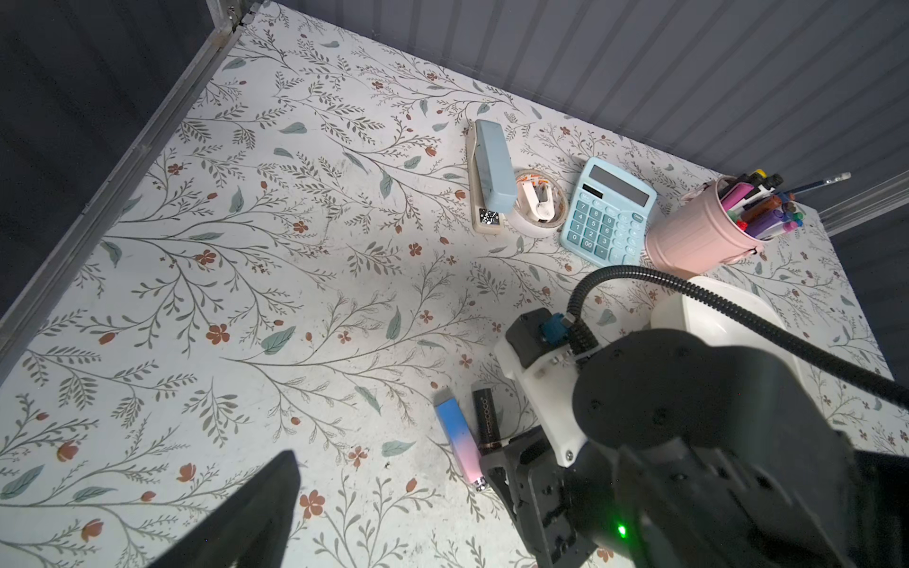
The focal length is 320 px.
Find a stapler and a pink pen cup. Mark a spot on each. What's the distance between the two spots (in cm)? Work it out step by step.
Stapler: pixel (490, 174), depth ≈ 37.2 cm
Pink pen cup: pixel (696, 241), depth ≈ 42.0 cm
Offset across the image ≈ 28.5 cm
Depth offset = 42.0 - 37.2 = 4.8 cm
Total distance = sqrt(offset across the image^2 + depth offset^2) = sqrt(28.5^2 + 4.8^2) = 28.9 cm
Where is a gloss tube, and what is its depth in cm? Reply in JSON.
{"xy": [450, 412], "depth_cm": 29.9}
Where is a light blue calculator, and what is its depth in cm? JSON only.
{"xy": [613, 199], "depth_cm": 47.0}
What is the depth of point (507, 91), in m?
0.540
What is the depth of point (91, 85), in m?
0.322
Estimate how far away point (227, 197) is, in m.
0.340
